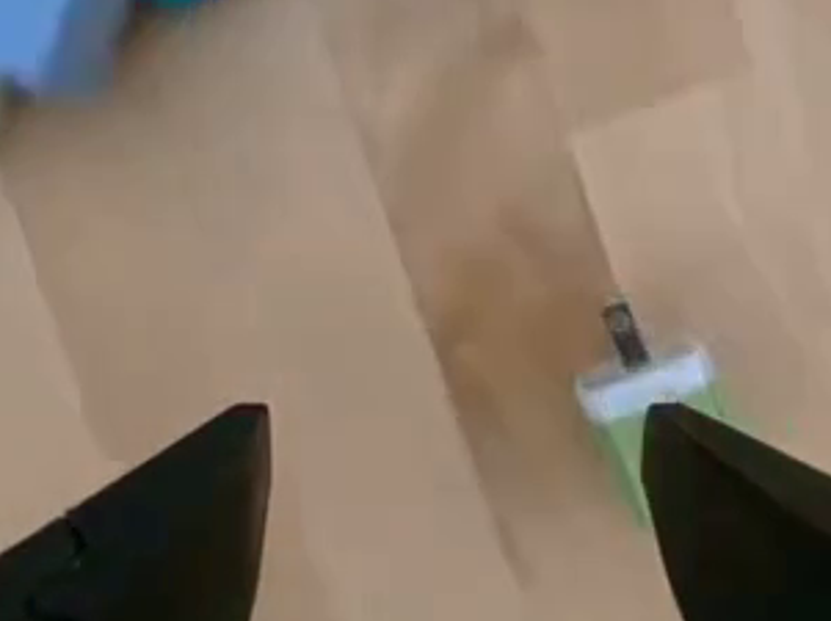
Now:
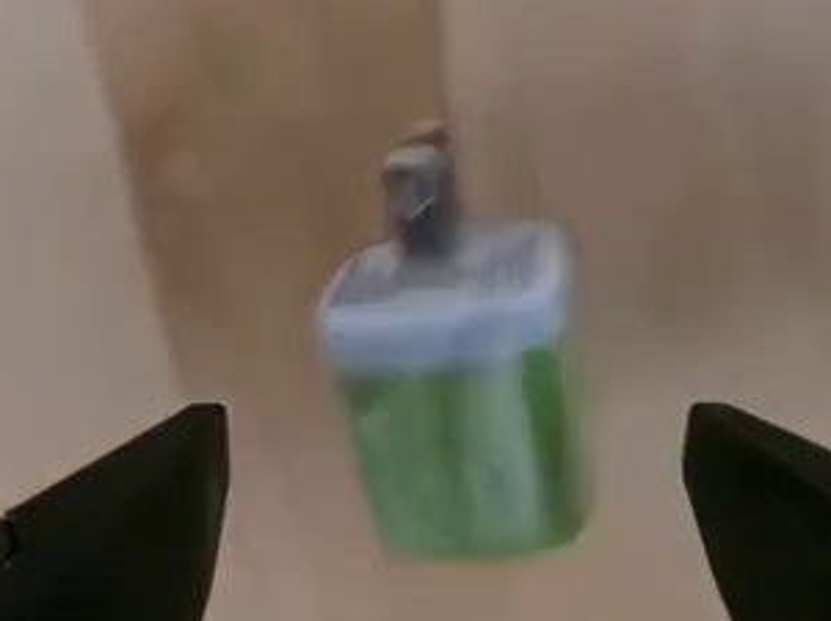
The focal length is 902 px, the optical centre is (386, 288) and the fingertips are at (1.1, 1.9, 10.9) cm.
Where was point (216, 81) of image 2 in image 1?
[484, 295]
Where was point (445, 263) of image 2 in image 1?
[645, 361]
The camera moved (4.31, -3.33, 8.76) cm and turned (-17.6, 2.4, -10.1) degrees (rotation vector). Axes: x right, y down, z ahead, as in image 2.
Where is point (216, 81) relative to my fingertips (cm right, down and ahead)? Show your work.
In image 1: (484, 295)
Lens distortion: small
Without the rotation = (484, 295) rotated by (17.6, -2.4, 10.1) degrees = (472, 26)
Shift in x = 472 - 216 = 256 px
Pixels from centre = 472 - 386 = 86 px
Depth = (focal length * move right - pixels from centre * move ahead) / shift = (902 * 4.31 - 86 * 8.76) / 256 = (3887.62 - 753.36) / 256 = 3134.26 / 256 = 12.2 cm
Right of the camera = (x - centre x) * depth / focal length = (216 - 386) * 12.2 / 902 = -2.3 cm
Down from the camera = (y - centre y) * depth / focal length = (81 - 288) * 12.2 / 902 = -2.8 cm
Offset = (right, down, depth) - fingertips = (-2.3, -2.8, 12.2) - (1.1, 1.9, 10.9) = (-3.4, -4.7, 1.3) cm
Between the fingers? no
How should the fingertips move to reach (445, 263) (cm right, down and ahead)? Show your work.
In image 1: (645, 361)
Lens distortion: small
Without the rotation = (645, 361) rotated by (17.6, -2.4, 10.1) degrees = (616, 124)
Shift in x = 616 - 445 = 171 px
Pixels from centre = 616 - 386 = 230 px
Depth = (focal length * move right - pixels from centre * move ahead) / shift = (902 * 4.31 - 230 * 8.76) / 171 = (3887.62 - 2014.8) / 171 = 1872.82 / 171 = 11.0 cm
Right of the camera = (x - centre x) * depth / focal length = (445 - 386) * 11.0 / 902 = 0.7 cm
Down from the camera = (y - centre y) * depth / focal length = (263 - 288) * 11.0 / 902 = -0.3 cm
Offset = (right, down, depth) - fingertips = (0.7, -0.3, 11.0) - (1.1, 1.9, 10.9) = (-0.4, -2.2, 0.1) cm
Between the fingers? no
